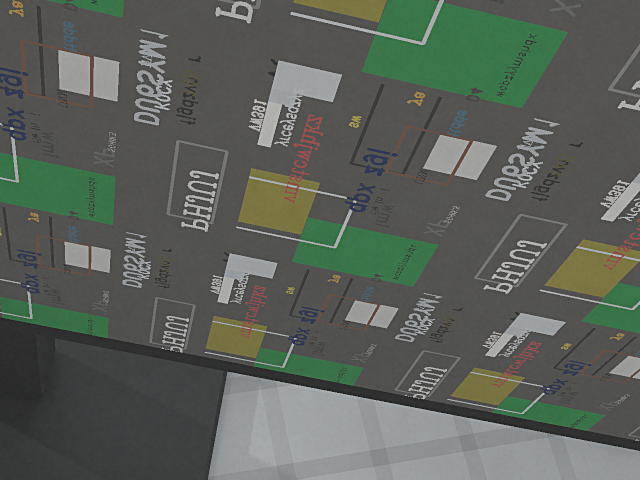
What distance separates the point at column 22, row 415 from the camera?
The point at column 22, row 415 sits about 47.6 cm away.
distance the point at column 23, row 284 and the point at column 22, row 415
approx 13.9 cm
Nearer to camera: the point at column 157, row 446, or the point at column 383, row 362?
I'd say the point at column 383, row 362.
The point at column 572, row 433 or the point at column 436, row 269, farther from camera?
That's the point at column 572, row 433.
What's the range from the camera to the point at column 99, row 256?
It's roughly 33.4 cm from the lens.
Does the gap between the lens and the point at column 23, row 284 exceed 50 cm? Reply YES or NO.
NO
From the point at column 436, row 269, how far is the point at column 383, row 362?
Straight line: 7.3 cm.
